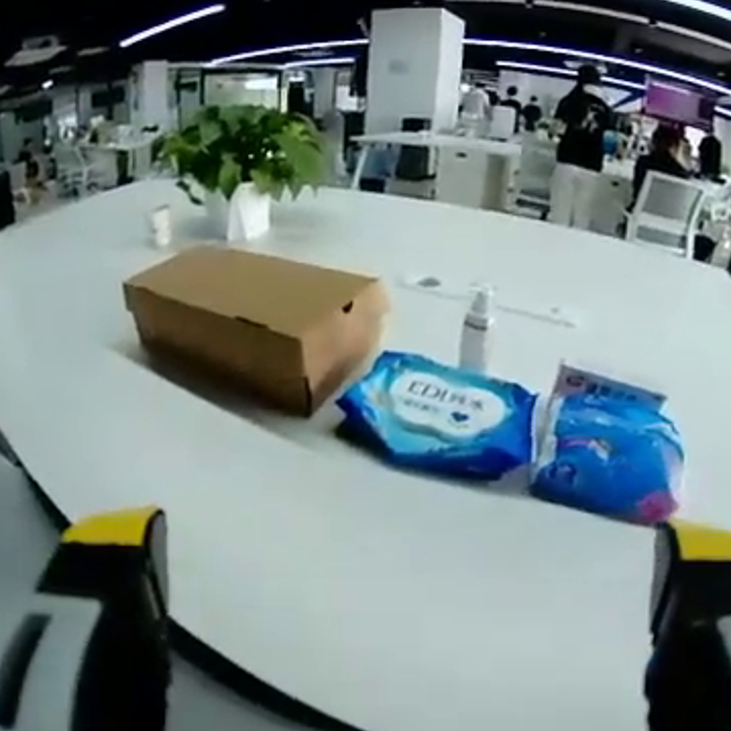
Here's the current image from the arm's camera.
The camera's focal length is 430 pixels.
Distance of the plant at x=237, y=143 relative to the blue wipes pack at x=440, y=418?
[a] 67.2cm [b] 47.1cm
a
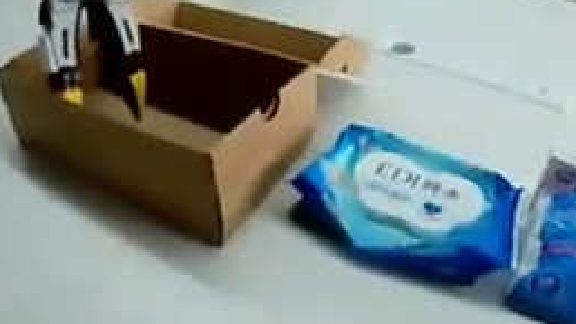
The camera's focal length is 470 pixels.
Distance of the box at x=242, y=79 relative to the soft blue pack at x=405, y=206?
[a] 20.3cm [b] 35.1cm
a
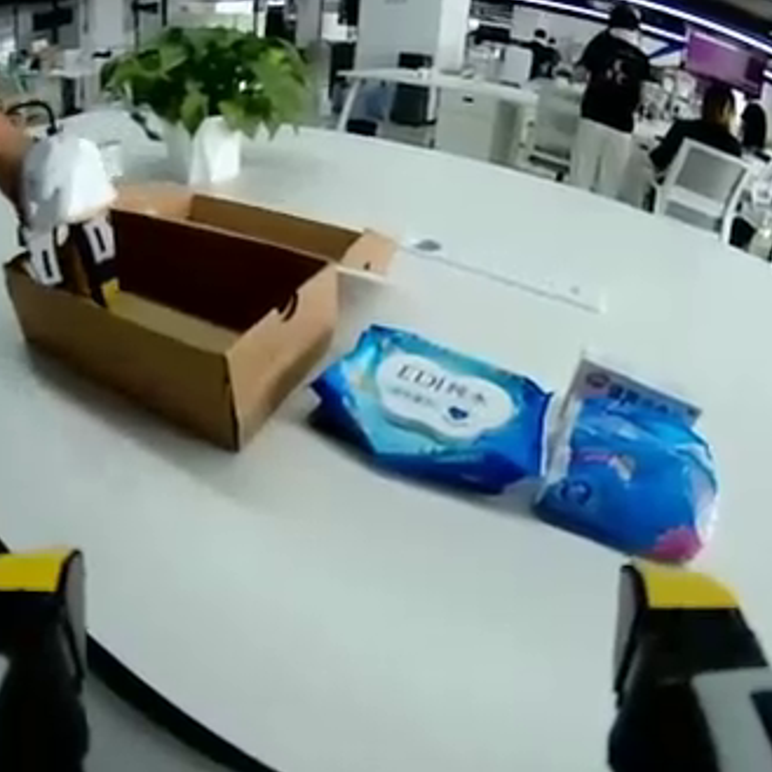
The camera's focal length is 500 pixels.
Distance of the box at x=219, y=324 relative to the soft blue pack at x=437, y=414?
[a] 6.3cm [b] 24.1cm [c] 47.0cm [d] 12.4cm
b
